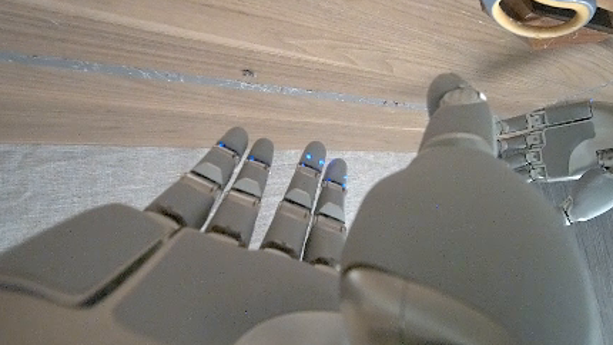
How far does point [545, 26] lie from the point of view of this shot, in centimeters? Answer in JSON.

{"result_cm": 22.7}

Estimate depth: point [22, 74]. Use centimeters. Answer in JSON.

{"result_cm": 31.1}

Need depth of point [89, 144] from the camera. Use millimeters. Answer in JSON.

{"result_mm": 513}

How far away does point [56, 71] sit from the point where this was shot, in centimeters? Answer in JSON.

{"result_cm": 31.2}

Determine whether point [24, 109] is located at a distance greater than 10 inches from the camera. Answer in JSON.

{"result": true}

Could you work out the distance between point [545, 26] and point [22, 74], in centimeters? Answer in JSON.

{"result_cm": 45.0}

